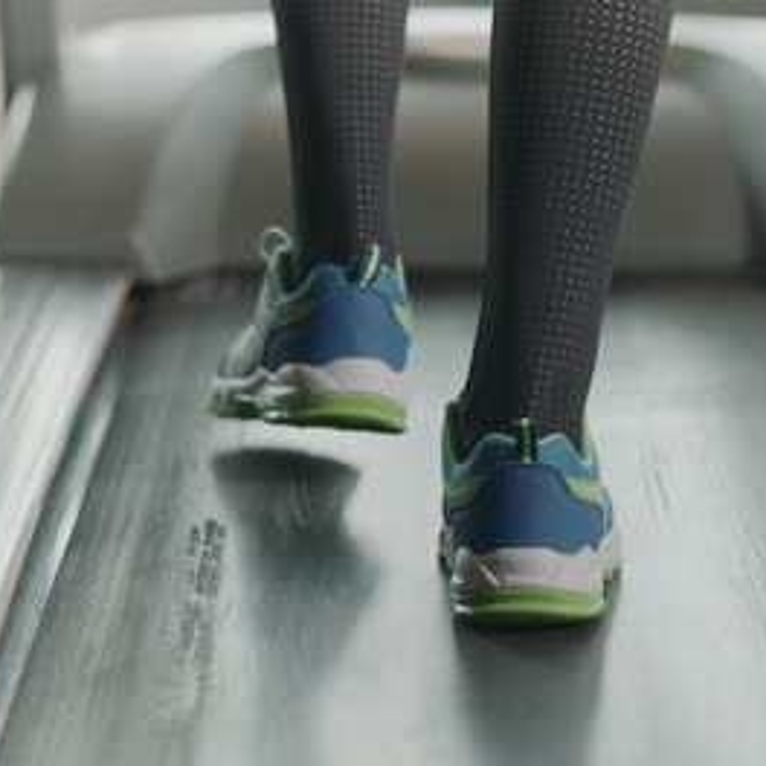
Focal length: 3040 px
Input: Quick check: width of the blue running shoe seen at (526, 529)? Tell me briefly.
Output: Somewhere near 0.09 meters.
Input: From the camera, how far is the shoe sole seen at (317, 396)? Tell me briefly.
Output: Approximately 1.70 meters.
